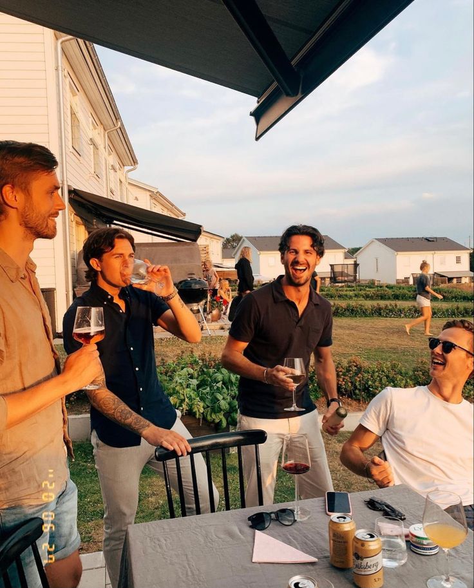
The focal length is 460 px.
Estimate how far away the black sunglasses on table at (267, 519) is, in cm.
170.1
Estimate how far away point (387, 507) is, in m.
1.750
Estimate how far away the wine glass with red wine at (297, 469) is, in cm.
176.3
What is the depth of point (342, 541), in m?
1.372
